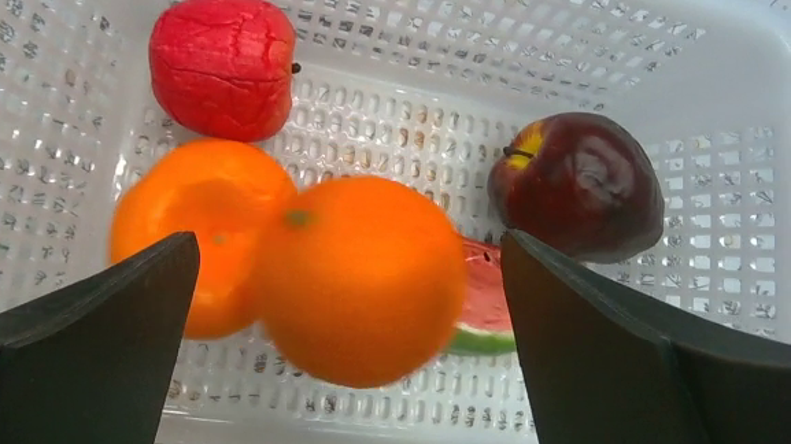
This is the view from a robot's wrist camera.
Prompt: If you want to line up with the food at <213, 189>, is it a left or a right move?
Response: Left

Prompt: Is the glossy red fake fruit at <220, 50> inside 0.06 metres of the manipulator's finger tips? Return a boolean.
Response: False

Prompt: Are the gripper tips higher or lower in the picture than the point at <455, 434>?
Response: Higher

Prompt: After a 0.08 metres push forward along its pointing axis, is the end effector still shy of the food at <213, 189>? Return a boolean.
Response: False

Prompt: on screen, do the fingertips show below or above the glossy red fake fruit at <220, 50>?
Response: Below

